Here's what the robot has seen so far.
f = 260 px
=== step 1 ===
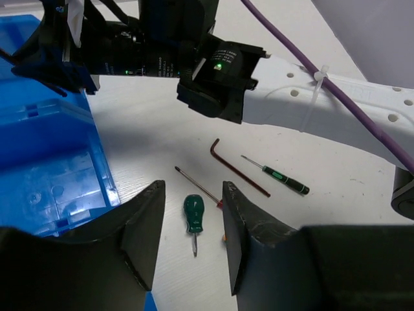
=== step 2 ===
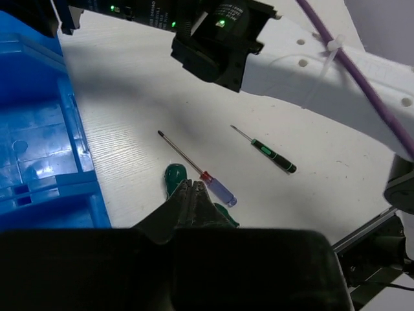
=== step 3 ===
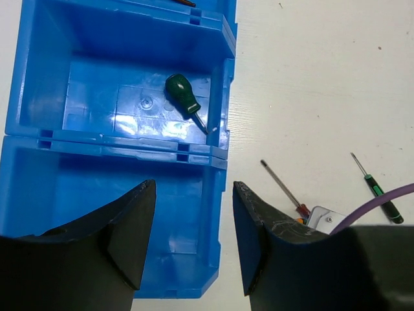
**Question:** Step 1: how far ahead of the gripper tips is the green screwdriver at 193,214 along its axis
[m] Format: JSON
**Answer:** {"result_m": 0.105}

